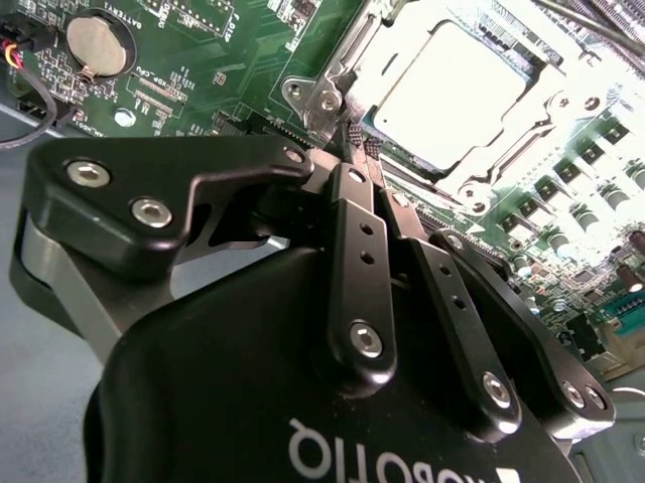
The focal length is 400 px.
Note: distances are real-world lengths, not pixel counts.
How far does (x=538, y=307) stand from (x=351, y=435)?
190mm

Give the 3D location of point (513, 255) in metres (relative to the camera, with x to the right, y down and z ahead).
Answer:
(0.094, 0.007, 0.193)

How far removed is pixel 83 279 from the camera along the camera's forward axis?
0.07 metres

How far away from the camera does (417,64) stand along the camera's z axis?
0.438ft

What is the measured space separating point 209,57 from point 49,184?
0.09m

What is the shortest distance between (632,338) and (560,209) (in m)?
0.10

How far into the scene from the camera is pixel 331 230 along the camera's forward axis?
0.326ft

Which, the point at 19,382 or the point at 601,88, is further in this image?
the point at 19,382

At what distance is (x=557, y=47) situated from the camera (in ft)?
0.44

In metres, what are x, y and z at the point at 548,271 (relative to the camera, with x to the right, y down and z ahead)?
(0.114, 0.016, 0.199)

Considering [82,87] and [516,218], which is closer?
[82,87]

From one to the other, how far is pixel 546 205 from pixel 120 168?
16.6 centimetres

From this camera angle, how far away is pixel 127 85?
151mm

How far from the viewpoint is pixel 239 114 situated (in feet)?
0.51

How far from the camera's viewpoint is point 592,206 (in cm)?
17.4

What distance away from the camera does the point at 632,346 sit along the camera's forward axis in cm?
20.2

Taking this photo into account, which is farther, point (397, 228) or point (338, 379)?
point (397, 228)
